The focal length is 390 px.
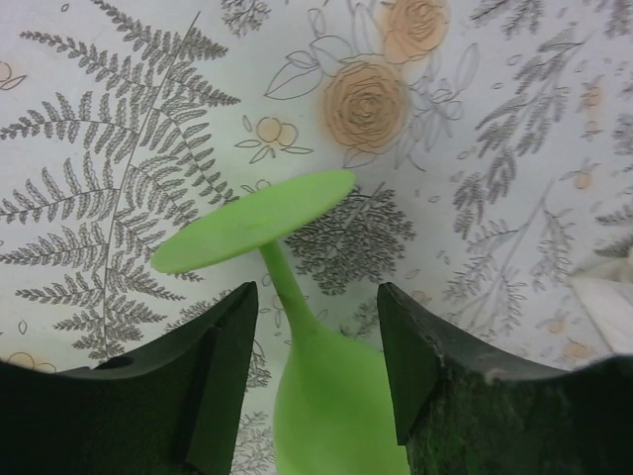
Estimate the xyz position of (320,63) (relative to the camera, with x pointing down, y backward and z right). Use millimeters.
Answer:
(-74, -161, 0)

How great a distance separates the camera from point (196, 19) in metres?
0.147

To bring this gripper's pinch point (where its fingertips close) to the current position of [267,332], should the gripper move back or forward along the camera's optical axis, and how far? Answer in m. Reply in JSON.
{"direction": "forward", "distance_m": 0.046}

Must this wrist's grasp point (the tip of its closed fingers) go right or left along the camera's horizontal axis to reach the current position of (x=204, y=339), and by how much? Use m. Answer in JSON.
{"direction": "left", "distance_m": 0.027}

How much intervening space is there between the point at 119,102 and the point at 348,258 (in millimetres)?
119

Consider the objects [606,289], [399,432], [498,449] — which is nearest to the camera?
[498,449]

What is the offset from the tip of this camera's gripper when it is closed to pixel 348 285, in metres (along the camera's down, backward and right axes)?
(0.003, -0.046, 0.015)

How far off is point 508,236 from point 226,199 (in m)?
0.147

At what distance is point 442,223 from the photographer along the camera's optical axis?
0.195 metres

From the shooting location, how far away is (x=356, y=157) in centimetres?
17.6

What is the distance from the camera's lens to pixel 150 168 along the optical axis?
16.1cm

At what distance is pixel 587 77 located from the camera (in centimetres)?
18.6

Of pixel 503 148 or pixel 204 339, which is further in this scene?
pixel 503 148

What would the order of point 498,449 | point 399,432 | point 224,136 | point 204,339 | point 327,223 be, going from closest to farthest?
point 498,449 < point 204,339 < point 399,432 < point 224,136 < point 327,223

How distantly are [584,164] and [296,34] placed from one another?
161 mm

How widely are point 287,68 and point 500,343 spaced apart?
19.1 centimetres

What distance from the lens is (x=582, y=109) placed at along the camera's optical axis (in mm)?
191

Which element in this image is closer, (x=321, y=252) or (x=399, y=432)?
(x=399, y=432)

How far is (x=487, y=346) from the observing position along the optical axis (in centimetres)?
8.7

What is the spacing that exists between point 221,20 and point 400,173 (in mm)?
99

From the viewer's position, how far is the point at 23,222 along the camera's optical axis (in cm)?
15.7

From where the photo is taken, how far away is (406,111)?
17.4 centimetres

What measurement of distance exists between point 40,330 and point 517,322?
0.812ft

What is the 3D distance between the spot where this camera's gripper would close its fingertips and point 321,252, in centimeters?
4.0

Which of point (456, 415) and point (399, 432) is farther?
point (399, 432)

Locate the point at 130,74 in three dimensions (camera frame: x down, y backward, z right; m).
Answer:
(-0.065, -0.149, -0.074)

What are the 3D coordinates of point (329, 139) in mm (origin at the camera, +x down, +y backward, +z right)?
(-46, -171, 4)
